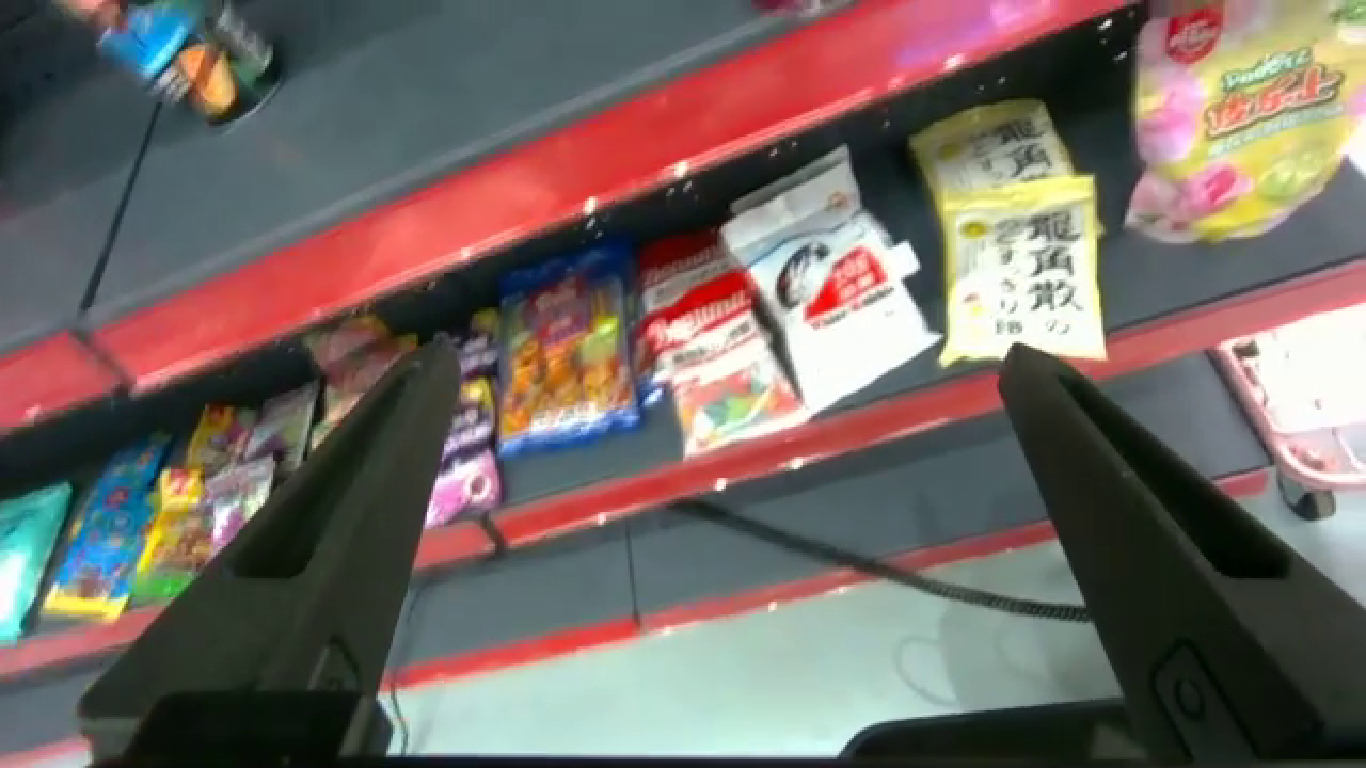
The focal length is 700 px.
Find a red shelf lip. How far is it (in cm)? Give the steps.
Location: (884, 45)
Edges: (589, 118), (621, 199)
Apparent size = √((621 − 589)² + (199 − 118)²) = 87 px
True size ≈ 3.8 cm
Depth = focal length × true size ÷ apparent size = 700 × 3.8 ÷ 87 = 30.6 cm
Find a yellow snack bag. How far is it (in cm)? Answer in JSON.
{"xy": [1017, 227], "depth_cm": 65.5}
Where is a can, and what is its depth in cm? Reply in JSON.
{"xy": [186, 43], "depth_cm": 39.6}
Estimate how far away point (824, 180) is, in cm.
70.1
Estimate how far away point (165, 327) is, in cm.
37.9
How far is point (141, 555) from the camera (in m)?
0.876
